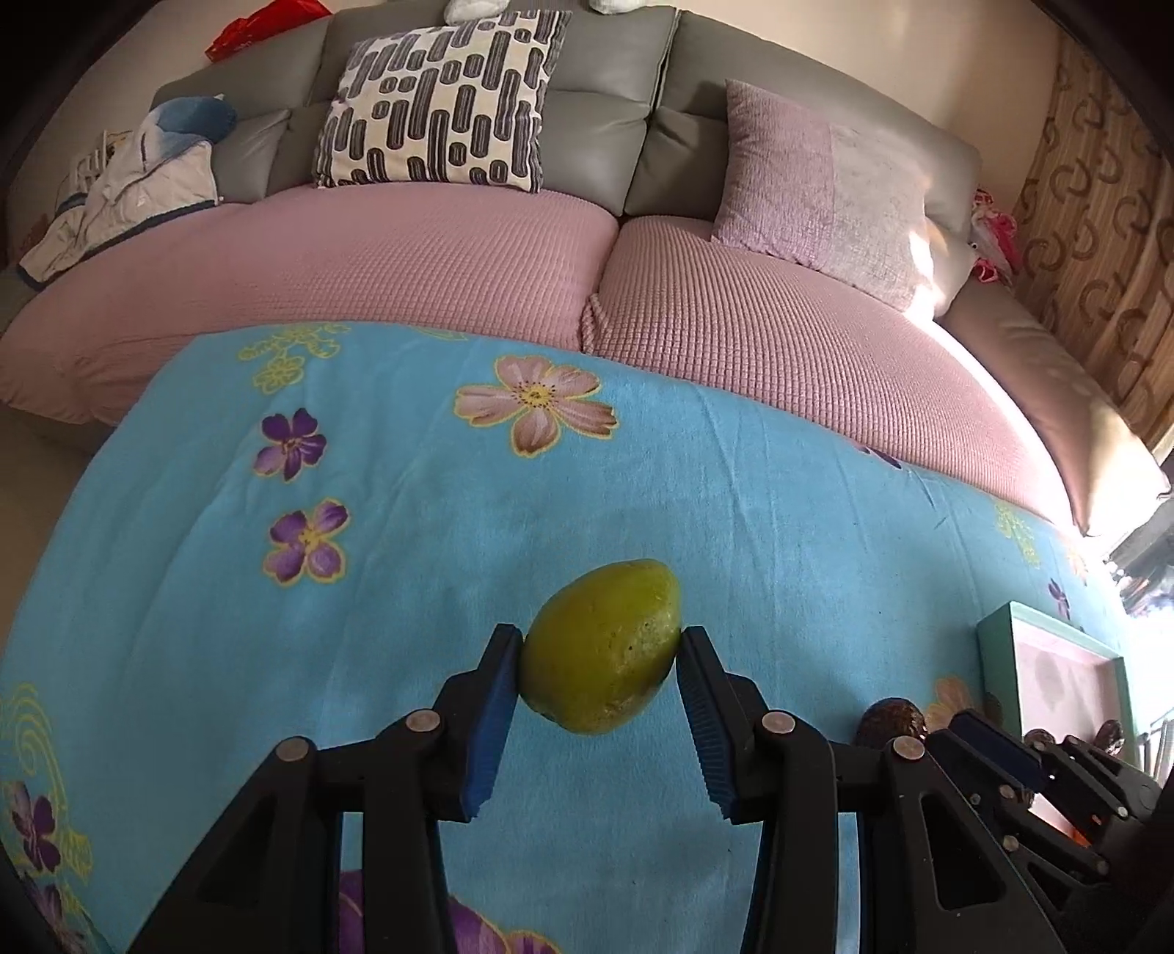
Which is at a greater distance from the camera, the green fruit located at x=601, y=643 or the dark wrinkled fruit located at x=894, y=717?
the dark wrinkled fruit
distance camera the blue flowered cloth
16.6 centimeters
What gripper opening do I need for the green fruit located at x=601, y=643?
3.5 centimeters
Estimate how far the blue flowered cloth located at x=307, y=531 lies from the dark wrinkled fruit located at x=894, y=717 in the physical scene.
26.3 centimeters
